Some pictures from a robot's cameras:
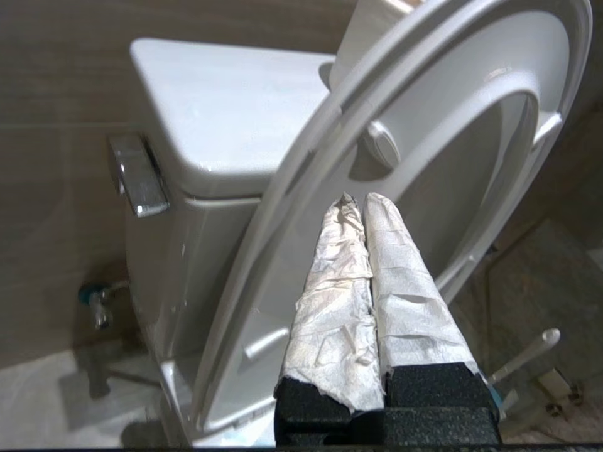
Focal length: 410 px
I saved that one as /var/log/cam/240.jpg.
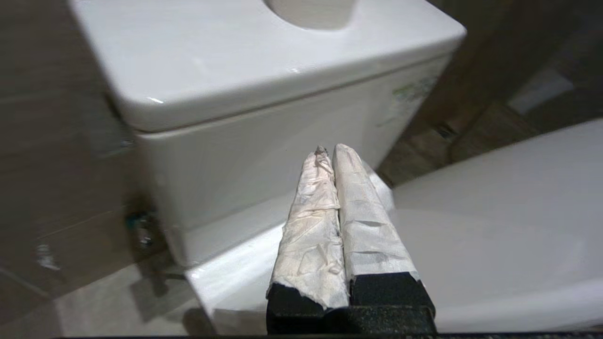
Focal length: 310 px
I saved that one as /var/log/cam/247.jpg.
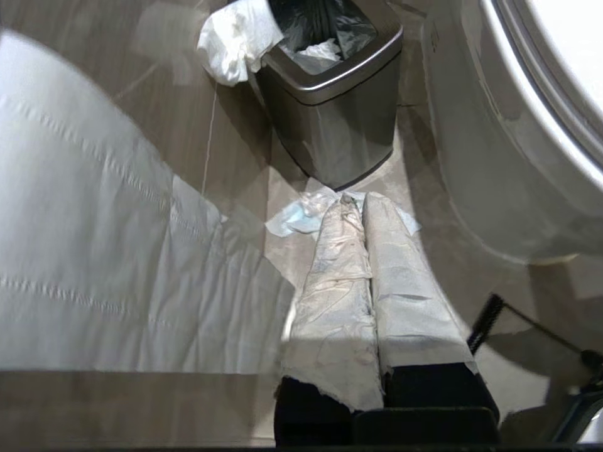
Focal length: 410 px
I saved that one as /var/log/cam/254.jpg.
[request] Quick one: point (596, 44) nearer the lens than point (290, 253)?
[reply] yes
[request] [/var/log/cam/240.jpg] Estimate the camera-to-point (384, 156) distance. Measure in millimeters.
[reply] 269 mm
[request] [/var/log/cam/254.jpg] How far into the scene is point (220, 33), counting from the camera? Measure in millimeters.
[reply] 588 mm
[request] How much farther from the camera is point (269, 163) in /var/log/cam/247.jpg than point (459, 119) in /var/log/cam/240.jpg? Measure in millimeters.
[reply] 70 mm
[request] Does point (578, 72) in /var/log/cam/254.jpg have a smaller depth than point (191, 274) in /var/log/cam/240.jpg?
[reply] yes
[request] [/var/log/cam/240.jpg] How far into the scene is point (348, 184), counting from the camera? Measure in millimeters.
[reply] 275 mm
